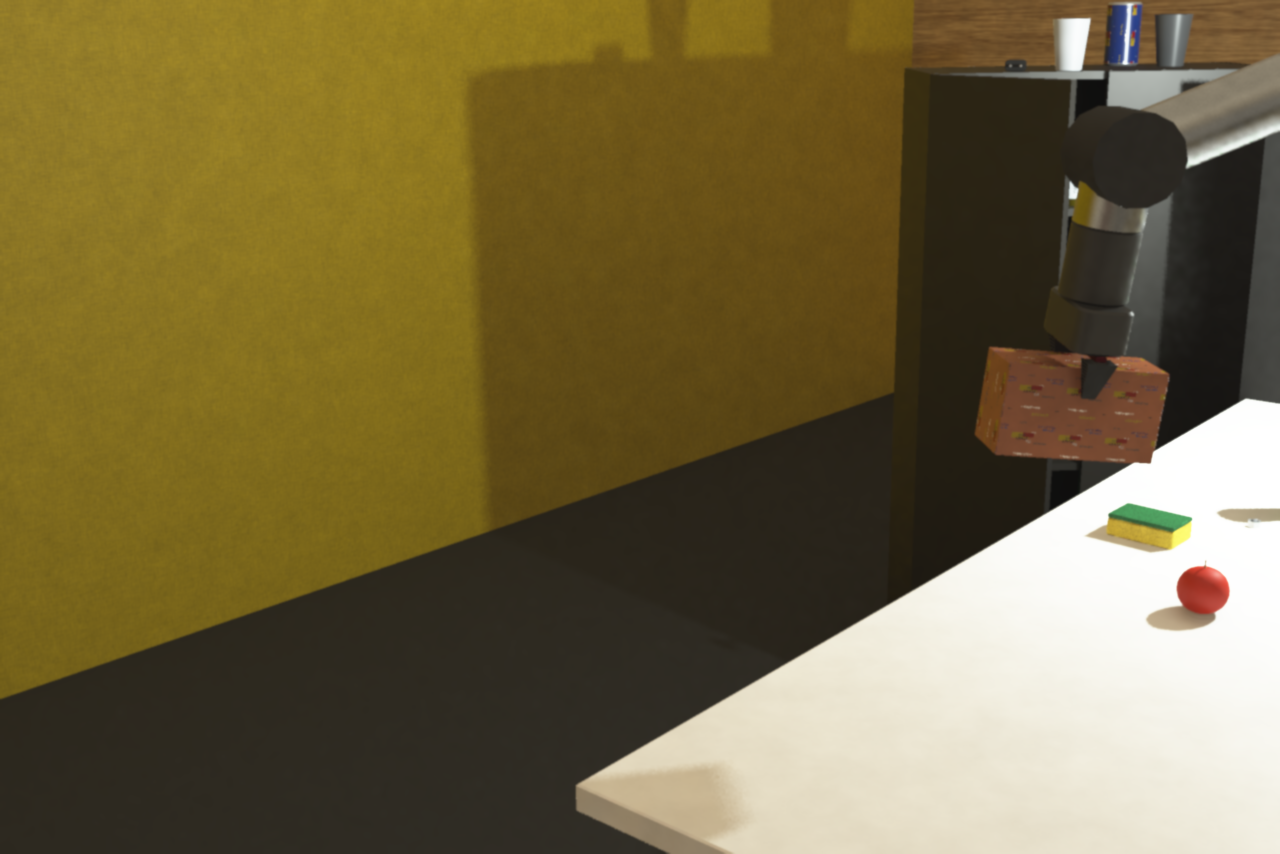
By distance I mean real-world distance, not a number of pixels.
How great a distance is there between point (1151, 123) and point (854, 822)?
721 mm

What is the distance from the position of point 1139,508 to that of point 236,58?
2289 millimetres

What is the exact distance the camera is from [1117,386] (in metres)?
1.524

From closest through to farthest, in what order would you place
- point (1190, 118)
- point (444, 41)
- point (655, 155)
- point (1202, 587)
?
point (1190, 118) → point (1202, 587) → point (444, 41) → point (655, 155)

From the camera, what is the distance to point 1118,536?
6.537 ft

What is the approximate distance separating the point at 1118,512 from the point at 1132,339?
984 mm

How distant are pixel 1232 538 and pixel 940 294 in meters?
0.954

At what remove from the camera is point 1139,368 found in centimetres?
154.0

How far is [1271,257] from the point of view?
2.571 metres

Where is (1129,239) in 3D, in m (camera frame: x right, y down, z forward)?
(0.490, -0.188, 1.469)

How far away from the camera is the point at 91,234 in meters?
3.168

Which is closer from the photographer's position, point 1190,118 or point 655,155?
point 1190,118

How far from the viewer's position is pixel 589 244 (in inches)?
167.62

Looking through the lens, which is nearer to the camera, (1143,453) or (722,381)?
(1143,453)

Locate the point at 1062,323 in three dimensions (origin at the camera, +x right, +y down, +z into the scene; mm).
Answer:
(438, -107, 1521)

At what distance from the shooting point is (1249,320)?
262.1cm

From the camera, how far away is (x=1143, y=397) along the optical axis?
5.022 feet
